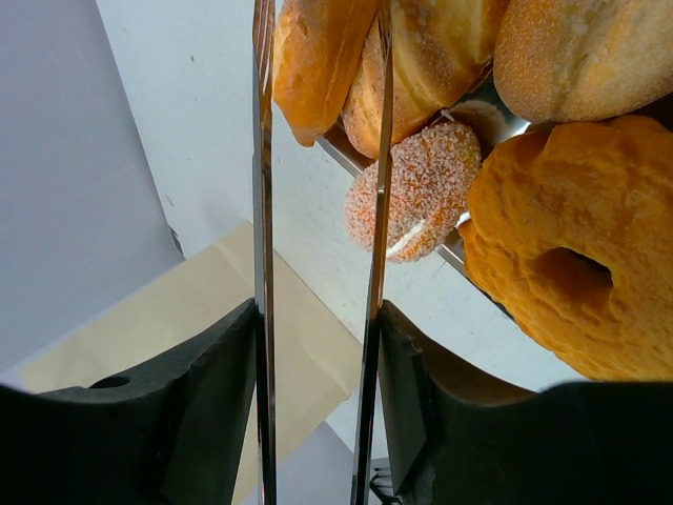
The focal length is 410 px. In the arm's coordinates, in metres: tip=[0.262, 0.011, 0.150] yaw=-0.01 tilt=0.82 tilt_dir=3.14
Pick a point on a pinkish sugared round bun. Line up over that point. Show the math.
Pinkish sugared round bun: pixel (435, 162)
Spot straight below the gripper: (478, 182)
Error right in the picture ~ -0.027 m
Error up in the picture ~ -0.006 m (measured parallel to the ground, though from here the point appears above the landing spot)
Picture right, in the arm's axes = (cos(yaw), sin(yaw)) = (cos(-0.01), sin(-0.01)) = (1.000, -0.010)
Picture up, in the arm's axes = (-sin(yaw), cos(yaw)) = (0.010, 1.000)
Move = error right * picture right + error up * picture up = -0.027 * (1.000, -0.010) + (-0.006) * (0.010, 1.000) = (-0.027, -0.006) m
New position = tip + move = (0.262, 0.011) + (-0.027, -0.006) = (0.235, 0.005) m
Distance to move = sqrt((-0.027)**2 + (-0.006)**2) = 0.028 m
Already lined up (within 0.02 m)? 0.028 >= 0.02, so no
